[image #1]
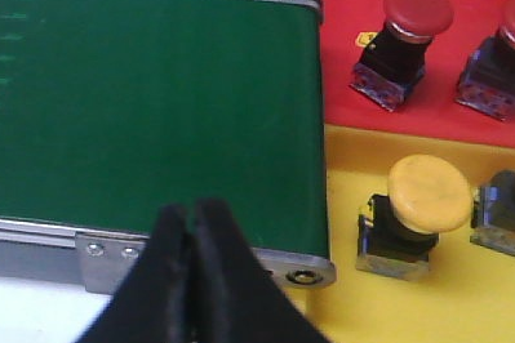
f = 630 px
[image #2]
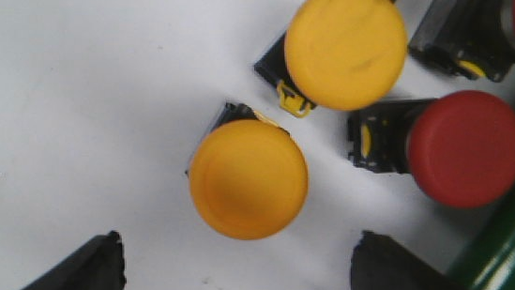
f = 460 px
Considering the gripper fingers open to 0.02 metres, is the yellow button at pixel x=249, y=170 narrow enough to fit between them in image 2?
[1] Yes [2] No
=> 2
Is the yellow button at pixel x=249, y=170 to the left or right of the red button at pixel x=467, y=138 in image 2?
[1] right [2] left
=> 2
